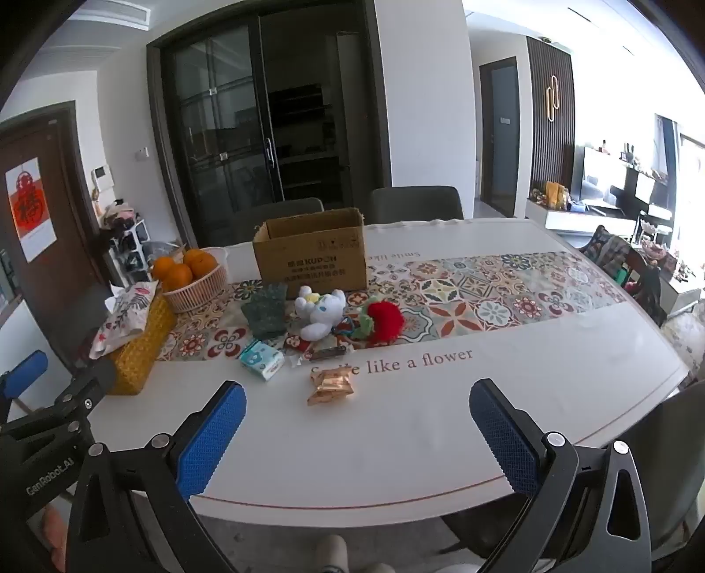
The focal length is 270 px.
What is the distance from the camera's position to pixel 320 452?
1.046 ft

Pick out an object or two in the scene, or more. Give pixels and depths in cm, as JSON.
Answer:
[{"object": "green knitted cloth", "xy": [265, 310], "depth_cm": 52.1}, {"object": "tissue pack", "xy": [261, 359], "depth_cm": 42.7}, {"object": "white plush toy", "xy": [317, 312], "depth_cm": 48.1}, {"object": "floral cloth", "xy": [129, 314], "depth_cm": 37.1}, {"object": "open cardboard box", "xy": [313, 255], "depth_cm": 54.2}, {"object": "red-and-green pompom toy", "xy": [380, 321], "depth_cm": 44.8}]

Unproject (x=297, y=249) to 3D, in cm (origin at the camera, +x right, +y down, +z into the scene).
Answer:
(-11.9, -10.9, 53.1)

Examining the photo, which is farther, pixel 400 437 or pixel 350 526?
pixel 400 437

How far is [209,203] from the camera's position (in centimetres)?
168.7

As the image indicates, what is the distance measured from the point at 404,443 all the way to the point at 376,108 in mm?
1725

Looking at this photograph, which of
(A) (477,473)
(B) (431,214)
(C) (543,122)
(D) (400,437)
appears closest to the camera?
(A) (477,473)

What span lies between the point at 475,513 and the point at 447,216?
963 millimetres

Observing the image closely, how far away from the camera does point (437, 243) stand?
2.552 feet

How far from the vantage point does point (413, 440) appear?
0.321 metres

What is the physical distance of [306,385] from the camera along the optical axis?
414 millimetres

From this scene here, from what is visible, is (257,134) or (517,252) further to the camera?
(257,134)

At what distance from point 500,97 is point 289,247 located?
3.978 m

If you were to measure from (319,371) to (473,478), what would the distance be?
284 mm

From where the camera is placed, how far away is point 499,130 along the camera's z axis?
114.54 inches

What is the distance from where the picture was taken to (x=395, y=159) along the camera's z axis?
151.5 cm

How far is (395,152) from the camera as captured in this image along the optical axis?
1.483 m

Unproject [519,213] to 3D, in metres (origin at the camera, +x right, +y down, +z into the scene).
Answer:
(1.902, -1.053, 2.641)
